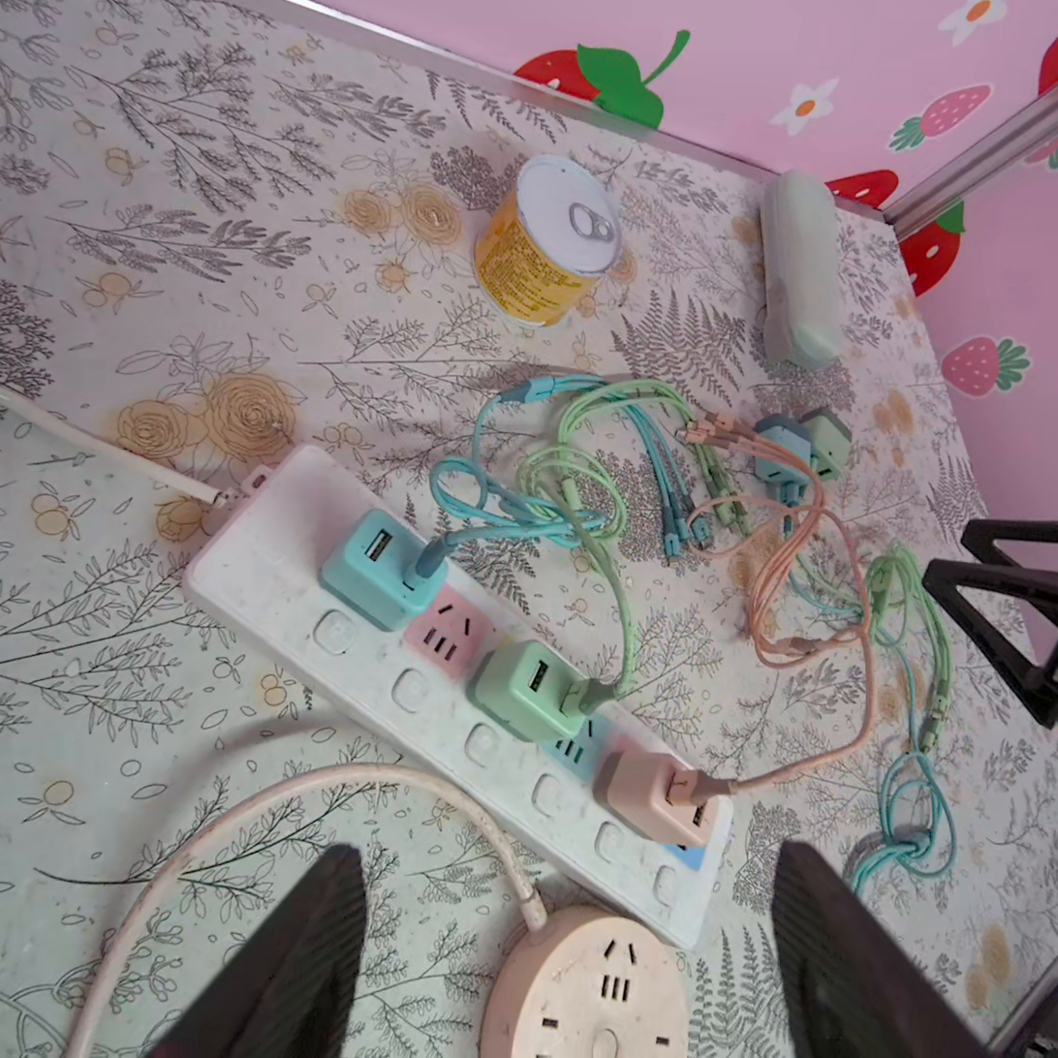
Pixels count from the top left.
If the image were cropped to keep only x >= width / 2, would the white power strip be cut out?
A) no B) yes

B)

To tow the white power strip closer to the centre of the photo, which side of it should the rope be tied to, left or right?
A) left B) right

B)

